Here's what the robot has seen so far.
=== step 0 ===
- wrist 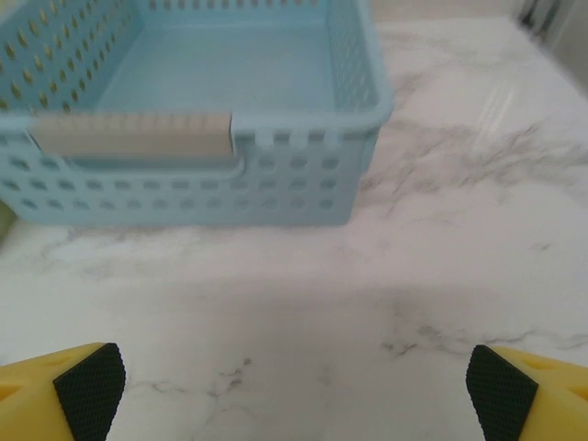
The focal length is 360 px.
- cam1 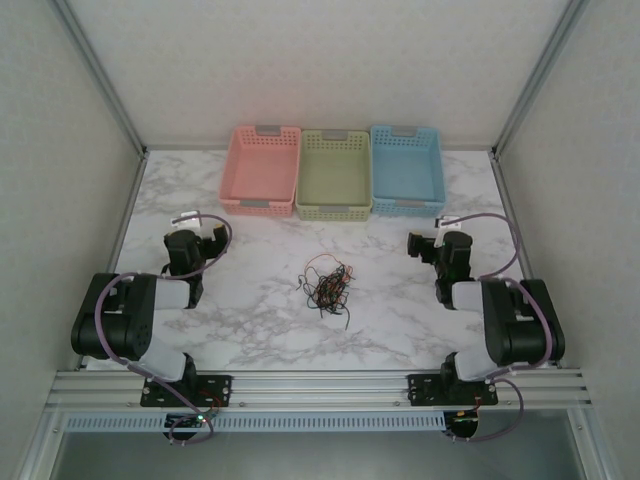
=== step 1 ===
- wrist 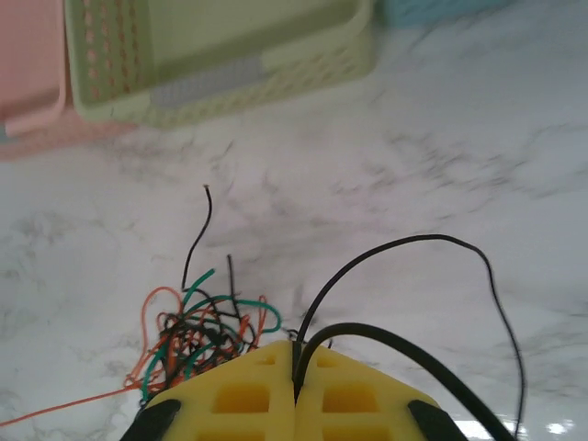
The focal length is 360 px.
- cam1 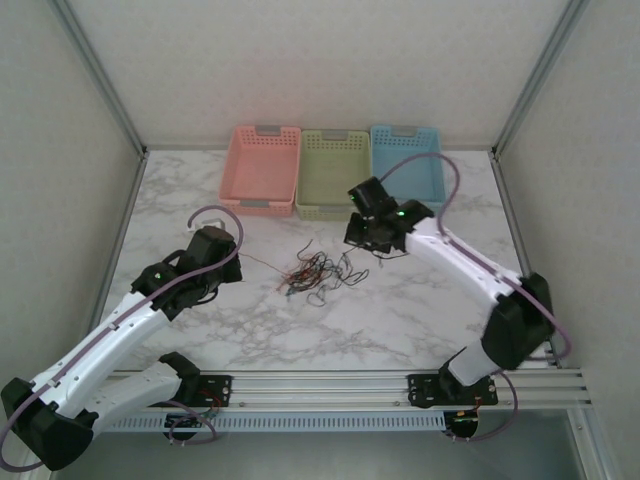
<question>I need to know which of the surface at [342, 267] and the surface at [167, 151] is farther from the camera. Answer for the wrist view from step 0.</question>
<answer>The surface at [342, 267] sits farther back.</answer>
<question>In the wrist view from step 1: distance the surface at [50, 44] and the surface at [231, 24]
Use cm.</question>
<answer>Somewhere around 21 cm.</answer>
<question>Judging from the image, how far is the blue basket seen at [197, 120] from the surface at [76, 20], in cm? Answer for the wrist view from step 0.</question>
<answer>Looks like 21 cm.</answer>
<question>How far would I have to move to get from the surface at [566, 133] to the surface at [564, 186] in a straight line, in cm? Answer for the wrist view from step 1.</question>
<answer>Around 3 cm, point to point.</answer>
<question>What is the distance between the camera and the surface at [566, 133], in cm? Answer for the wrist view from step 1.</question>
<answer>About 23 cm from the camera.</answer>
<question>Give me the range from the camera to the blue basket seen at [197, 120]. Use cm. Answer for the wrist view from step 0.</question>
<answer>The blue basket seen at [197, 120] sits about 14 cm away.</answer>
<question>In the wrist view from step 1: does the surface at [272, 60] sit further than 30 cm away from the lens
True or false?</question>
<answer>False</answer>
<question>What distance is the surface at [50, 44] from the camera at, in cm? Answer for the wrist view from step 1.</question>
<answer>About 37 cm from the camera.</answer>
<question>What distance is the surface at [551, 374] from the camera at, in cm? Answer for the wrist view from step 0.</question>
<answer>Somewhere near 7 cm.</answer>
